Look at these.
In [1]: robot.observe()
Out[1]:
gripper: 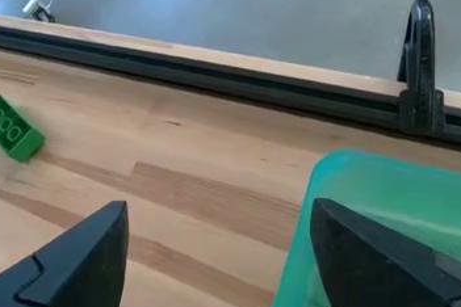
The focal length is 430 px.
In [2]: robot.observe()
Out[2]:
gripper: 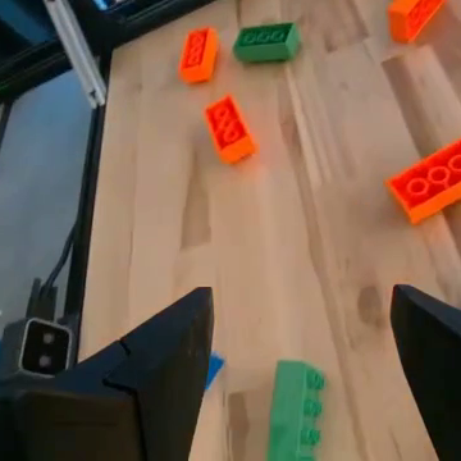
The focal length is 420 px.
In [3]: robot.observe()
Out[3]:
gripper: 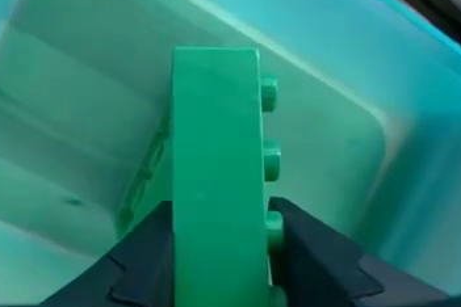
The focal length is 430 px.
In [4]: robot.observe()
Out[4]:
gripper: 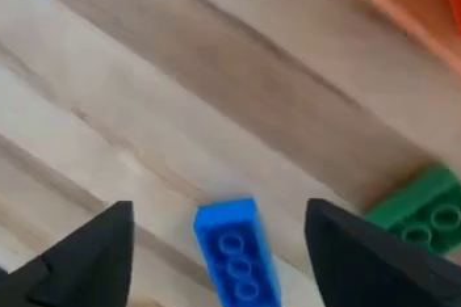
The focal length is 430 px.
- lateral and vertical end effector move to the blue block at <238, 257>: Right: 2 cm, then down: 8 cm.
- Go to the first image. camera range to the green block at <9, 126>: 38 cm.
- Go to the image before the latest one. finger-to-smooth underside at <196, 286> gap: 3 cm.
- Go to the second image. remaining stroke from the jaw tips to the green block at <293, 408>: 10 cm.
